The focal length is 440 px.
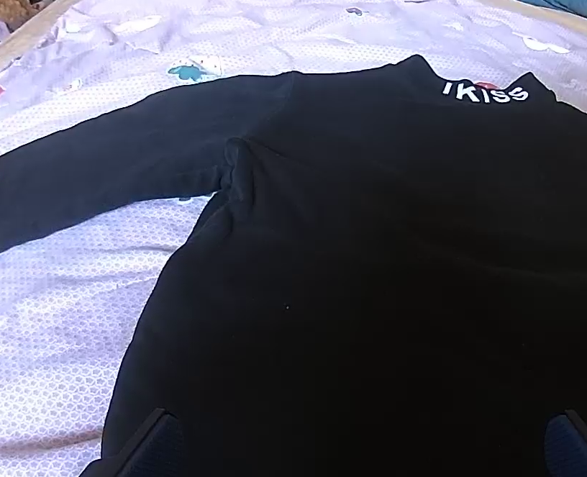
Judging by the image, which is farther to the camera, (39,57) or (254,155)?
(39,57)

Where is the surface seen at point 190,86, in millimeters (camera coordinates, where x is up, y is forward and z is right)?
(135, 371, -93)

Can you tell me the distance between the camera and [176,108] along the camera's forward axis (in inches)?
13.80

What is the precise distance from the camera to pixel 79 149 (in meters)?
0.326

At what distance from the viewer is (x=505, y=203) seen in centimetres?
27.2

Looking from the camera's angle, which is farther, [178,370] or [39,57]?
[39,57]

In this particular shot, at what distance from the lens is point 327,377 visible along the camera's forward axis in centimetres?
18.3

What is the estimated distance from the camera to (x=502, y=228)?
255mm

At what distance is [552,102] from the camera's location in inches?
15.14

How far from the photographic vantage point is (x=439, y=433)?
0.162 meters

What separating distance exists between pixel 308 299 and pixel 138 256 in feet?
0.357

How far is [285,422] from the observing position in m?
0.169

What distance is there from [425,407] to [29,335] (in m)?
0.208

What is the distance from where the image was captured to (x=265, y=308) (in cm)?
21.1

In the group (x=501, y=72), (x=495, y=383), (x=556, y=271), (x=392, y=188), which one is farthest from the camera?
(x=501, y=72)

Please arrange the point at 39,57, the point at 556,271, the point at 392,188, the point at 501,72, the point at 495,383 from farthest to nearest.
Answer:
the point at 39,57, the point at 501,72, the point at 392,188, the point at 556,271, the point at 495,383

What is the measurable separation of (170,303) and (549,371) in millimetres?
186

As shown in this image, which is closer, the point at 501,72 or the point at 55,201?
the point at 55,201

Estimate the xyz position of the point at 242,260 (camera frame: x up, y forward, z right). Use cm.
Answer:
(-1.1, 23.5, -2.7)

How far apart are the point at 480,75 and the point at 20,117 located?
481mm

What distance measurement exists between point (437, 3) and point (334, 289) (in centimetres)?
62.5

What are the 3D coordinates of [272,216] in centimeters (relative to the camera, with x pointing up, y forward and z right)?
(1.3, 26.1, -1.2)

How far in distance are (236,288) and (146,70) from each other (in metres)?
0.321
